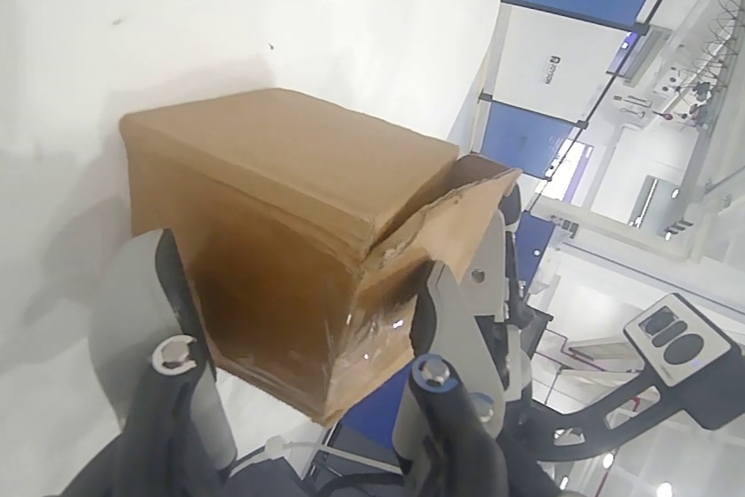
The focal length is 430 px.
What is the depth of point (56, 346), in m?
0.13
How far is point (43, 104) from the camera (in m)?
0.10
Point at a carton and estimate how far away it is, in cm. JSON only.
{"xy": [290, 230], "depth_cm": 10.4}
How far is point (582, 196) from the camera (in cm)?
557.1
